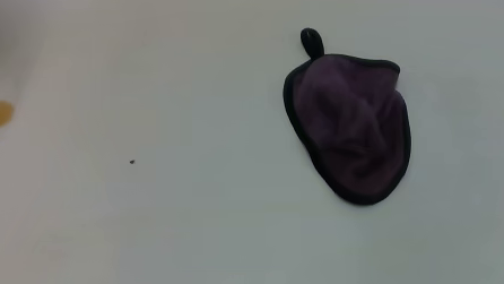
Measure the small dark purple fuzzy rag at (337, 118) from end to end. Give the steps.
Real size ≈ 12.5 cm
Opposite edges: (284, 96), (409, 148)
Size in pixels = √((409 - 284)² + (148 - 96)²) = 135 px
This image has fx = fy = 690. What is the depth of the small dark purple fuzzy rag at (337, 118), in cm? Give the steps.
Depth = focal length × real size / size in pixels = 690 × 12.5 / 135 = 63.9 cm
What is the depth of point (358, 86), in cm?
61.4
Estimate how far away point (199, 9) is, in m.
0.690
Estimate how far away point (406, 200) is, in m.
0.583
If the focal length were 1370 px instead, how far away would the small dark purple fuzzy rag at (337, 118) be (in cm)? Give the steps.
Depth = focal length × real size / size in pixels = 1370 × 12.5 / 135 = 126.9 cm
